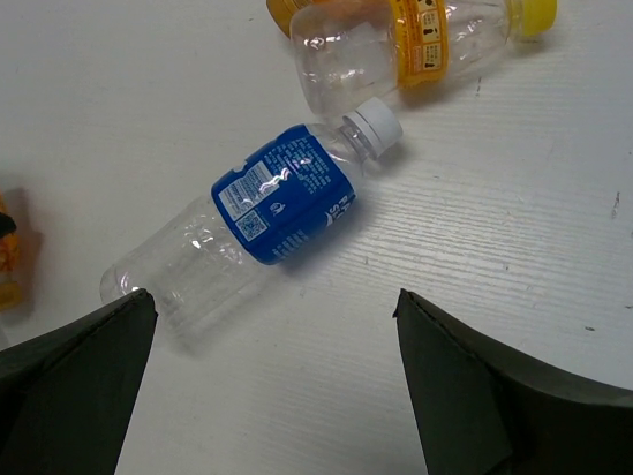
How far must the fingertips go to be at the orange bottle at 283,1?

About 23.0 cm from the orange bottle at 283,1.

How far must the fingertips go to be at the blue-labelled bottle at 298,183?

About 11.4 cm from the blue-labelled bottle at 298,183.

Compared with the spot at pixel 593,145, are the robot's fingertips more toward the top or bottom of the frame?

The robot's fingertips are closer to the bottom edge than the spot at pixel 593,145.

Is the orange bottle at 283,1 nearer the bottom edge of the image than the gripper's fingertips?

No.

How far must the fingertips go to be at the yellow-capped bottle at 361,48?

About 17.1 cm from the yellow-capped bottle at 361,48.

